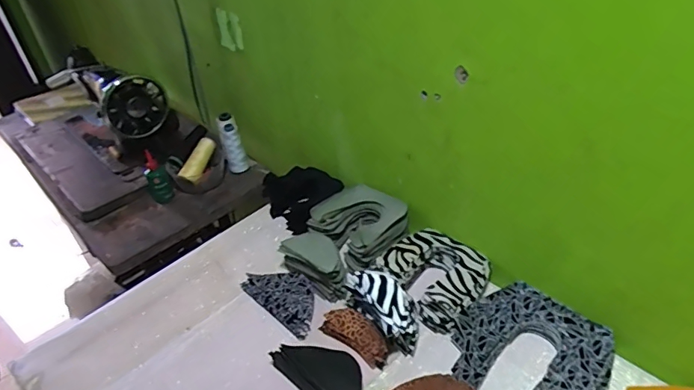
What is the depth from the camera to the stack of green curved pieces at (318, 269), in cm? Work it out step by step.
Edge pixels: (281, 241), (346, 295)
True size across the line of sight ≈ 13.8 cm
Size in pixels = sqrt((346 - 281)^2 + (295 - 241)^2) = 85 px
Focal length ≈ 480 px
Depth = focal length * true size / size in pixels = 480 * 13.8 / 85 = 77.9 cm
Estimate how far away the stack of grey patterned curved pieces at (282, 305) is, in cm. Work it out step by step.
Edge pixels: (247, 274), (310, 329)
True size across the line of sight ≈ 13.6 cm
Size in pixels = sqrt((310 - 247)^2 + (329 - 274)^2) = 84 px
Depth = focal length * true size / size in pixels = 480 * 13.6 / 84 = 77.7 cm
